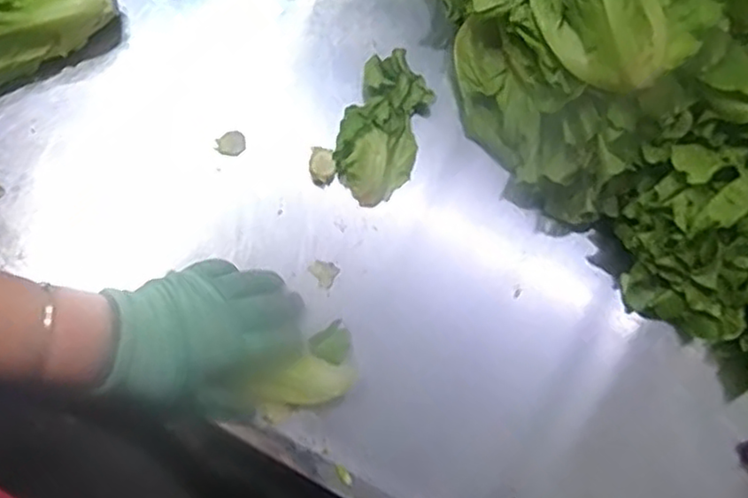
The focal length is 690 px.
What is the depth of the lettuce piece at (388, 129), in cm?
55.6
